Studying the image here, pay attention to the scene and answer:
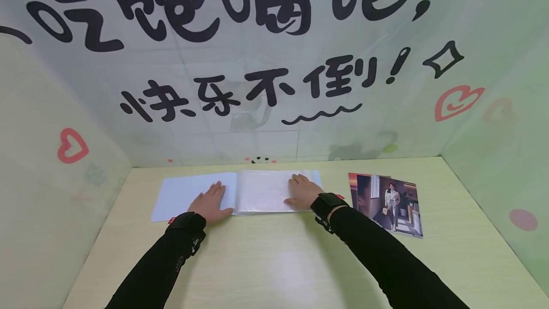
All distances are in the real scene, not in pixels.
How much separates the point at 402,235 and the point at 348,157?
0.928ft

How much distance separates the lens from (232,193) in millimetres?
592

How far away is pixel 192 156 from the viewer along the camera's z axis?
646 mm

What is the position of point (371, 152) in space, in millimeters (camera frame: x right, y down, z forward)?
(297, -5, 675)

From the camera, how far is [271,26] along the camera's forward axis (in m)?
0.381

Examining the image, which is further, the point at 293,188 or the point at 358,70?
the point at 293,188

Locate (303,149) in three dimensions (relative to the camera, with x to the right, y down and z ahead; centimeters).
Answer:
(8.1, -1.6, 65.5)

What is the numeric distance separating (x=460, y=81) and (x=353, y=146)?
11.67 inches

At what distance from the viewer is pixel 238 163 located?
2.255 feet

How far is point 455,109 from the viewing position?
0.544 meters

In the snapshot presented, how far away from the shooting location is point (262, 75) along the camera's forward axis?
458mm

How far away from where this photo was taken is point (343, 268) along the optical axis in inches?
19.10

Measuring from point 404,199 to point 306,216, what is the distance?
11.42 inches

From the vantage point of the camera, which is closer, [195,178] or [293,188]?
[293,188]

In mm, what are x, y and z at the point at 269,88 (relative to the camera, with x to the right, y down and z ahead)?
(-20, -166, 483)

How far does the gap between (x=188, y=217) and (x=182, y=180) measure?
0.685 feet

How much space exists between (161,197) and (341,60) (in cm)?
60.1

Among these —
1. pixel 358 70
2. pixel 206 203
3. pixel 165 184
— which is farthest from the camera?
pixel 165 184

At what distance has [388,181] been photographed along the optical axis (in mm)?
646

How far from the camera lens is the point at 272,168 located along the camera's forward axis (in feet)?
2.180

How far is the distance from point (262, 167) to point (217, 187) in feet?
0.493

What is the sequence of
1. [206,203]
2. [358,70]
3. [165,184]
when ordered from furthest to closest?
[165,184]
[206,203]
[358,70]
